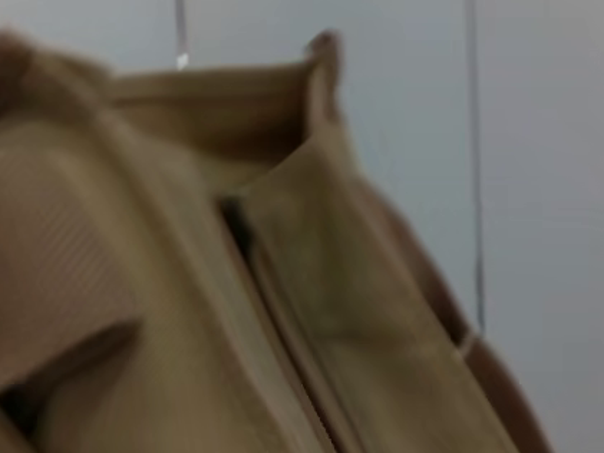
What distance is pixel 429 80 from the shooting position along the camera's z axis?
67.0 centimetres

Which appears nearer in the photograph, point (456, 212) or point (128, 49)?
point (456, 212)

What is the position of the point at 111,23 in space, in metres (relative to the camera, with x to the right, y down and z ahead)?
(-0.191, -0.203, 0.892)

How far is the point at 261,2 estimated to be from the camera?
84.2 cm

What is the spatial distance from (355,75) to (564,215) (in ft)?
0.76

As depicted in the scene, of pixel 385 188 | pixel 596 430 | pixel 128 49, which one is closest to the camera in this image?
pixel 596 430

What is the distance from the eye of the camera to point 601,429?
22.30 inches

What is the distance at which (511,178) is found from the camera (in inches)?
24.17

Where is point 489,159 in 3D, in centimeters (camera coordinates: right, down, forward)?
(13.5, -4.8, 62.7)

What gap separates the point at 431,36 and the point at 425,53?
13mm

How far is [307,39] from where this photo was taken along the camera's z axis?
78.2 cm

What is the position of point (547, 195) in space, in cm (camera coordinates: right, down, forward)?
(16.8, -2.1, 59.4)

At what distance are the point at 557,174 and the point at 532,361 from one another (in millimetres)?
132

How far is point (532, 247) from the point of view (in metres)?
0.60

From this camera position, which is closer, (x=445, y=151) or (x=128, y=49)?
(x=445, y=151)

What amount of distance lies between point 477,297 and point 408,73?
7.30 inches

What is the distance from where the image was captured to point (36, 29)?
0.85 m

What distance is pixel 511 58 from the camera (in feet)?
2.02

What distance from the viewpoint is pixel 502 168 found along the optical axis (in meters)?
0.62

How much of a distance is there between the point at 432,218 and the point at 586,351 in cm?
15.6

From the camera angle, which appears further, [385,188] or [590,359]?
[385,188]

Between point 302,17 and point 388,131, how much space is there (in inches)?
6.25

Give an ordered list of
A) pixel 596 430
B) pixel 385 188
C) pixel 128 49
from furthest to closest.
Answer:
pixel 128 49 → pixel 385 188 → pixel 596 430
